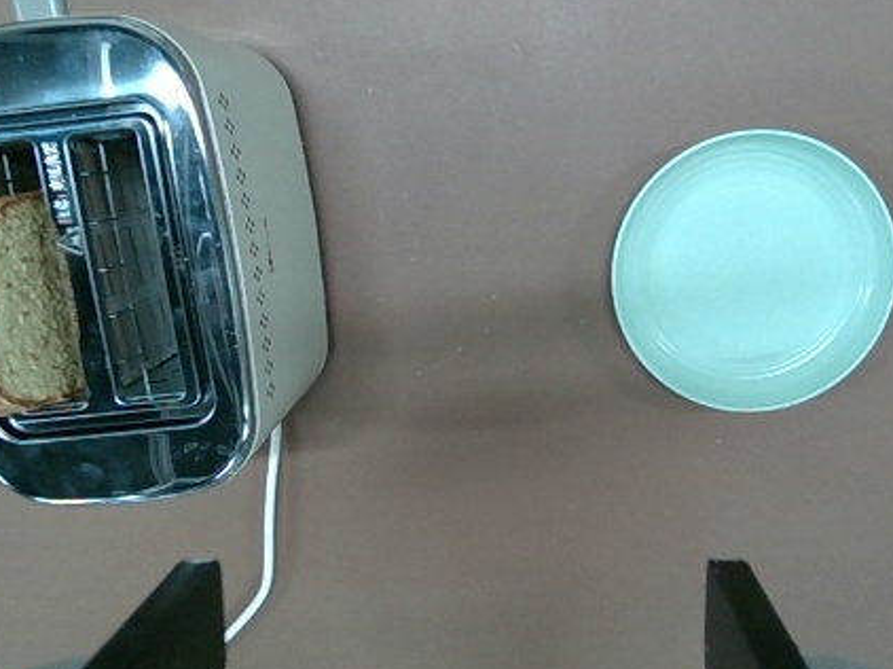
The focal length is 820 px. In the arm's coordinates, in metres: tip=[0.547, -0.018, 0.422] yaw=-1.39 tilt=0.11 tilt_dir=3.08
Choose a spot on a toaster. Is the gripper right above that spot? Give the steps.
Toaster: at (153, 132)
Going straight down, the gripper lands at: (521, 236)
Error right in the image: about -0.173 m
Error up in the image: about 0.083 m
Image right, in the arm's axes = (cos(yaw), sin(yaw)) = (cos(-1.39), sin(-1.39)) = (0.180, -0.984)
Image up, in the arm's axes = (-sin(yaw), cos(yaw)) = (0.984, 0.180)
Move = error right * image right + error up * image up = -0.173 * (0.180, -0.984) + 0.083 * (0.984, 0.180) = (0.051, 0.185) m
Goal = tip + move = (0.547, -0.018) + (0.051, 0.185) = (0.598, 0.167) m
Distance to move = sqrt(0.051^2 + 0.185^2) = 0.192 m
Lined up (within 0.02 m)? 0.192 >= 0.02, so no
